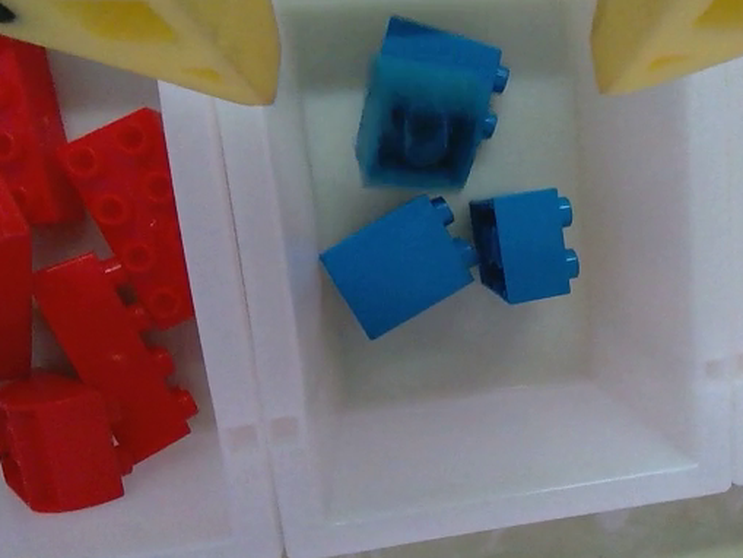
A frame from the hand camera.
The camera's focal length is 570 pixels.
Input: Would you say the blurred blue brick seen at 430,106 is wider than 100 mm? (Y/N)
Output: N
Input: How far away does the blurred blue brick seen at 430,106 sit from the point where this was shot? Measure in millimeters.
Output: Maybe 187 mm.
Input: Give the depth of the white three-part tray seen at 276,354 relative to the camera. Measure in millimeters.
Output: About 134 mm from the camera.
